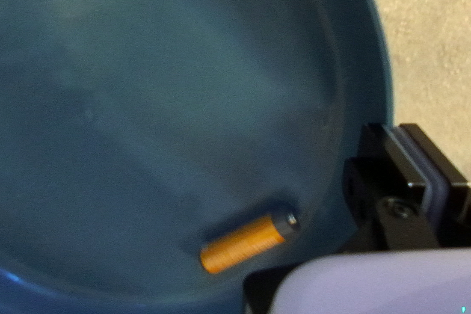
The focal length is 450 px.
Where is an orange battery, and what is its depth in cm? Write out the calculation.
Position in the image: (265, 231)
Opposite edges: (202, 264), (295, 217)
Apparent size = √((295 − 202)² + (264 − 217)²) = 104 px
True size ≈ 5.4 cm
Depth = focal length × true size ÷ apparent size = 450 × 5.4 ÷ 104 = 23.4 cm
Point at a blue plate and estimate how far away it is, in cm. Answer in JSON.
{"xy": [97, 74], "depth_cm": 20.7}
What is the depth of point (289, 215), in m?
0.221
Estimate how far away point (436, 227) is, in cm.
12.3
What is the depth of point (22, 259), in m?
0.258
